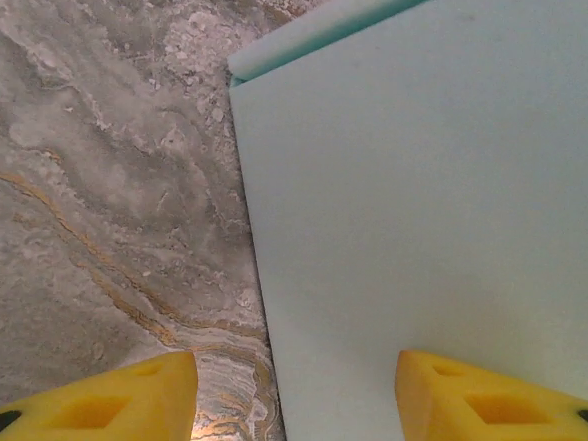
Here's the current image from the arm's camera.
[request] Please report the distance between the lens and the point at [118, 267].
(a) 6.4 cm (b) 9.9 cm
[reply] b
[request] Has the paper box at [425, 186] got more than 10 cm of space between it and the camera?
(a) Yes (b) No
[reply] b
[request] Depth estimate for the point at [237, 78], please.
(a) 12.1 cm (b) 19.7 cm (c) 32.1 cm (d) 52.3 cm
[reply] a
